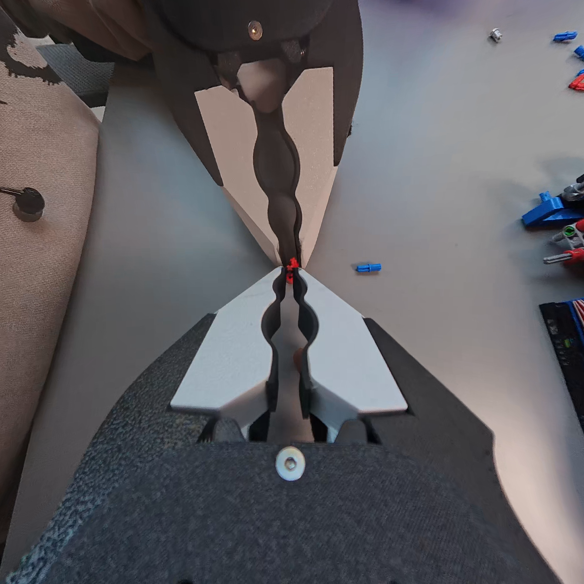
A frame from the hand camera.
(1) What's farther from the viewpoint: the point at [246, 92] or the point at [372, 52]?
Solution: The point at [372, 52].
(2) Which object, the point at [197, 106] or the point at [155, 311], has more distance to the camera?
Solution: The point at [155, 311].
(3) Is the point at [2, 221] farther from the camera than the point at [325, 309], or is it the other way around?
Solution: The point at [2, 221].
(4) How far apart are the point at [325, 309] and the point at [372, 52] in real space, point to point? Round it. Spell it out.
Solution: Twenty-six centimetres.
(5) Distance of the point at [347, 515] from the lens? Round it. Spell it out.
Solution: Four centimetres.
